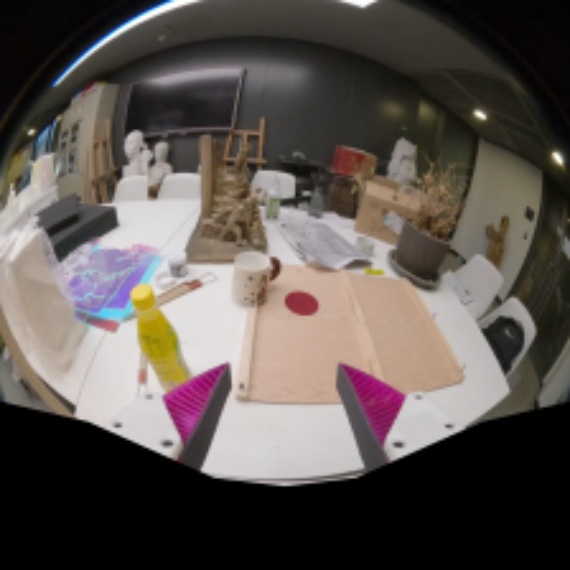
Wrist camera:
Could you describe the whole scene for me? A gripper with pink ridged fingers is held over a white table in a room with dark walls. On the table are a wooden board with a red circle, a spotted mug, a yellow bottle, a brown sculpture, papers and a potted plant. White chairs, pale busts, easels and a large dark screen can be seen further back.
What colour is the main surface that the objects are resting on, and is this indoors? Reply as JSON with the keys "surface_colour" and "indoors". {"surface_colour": "white", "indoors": true}
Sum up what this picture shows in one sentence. A wide-angle view from a gripper shows a cluttered table in what looks like an art room, with a mug, a bottle, a wooden board and a sculpture on it.
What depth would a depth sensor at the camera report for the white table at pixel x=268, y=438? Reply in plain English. The white table at pixel x=268, y=438 sits about 300 mm away.
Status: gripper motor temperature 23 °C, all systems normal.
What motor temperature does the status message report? 23 °C
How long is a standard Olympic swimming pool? 50 metres
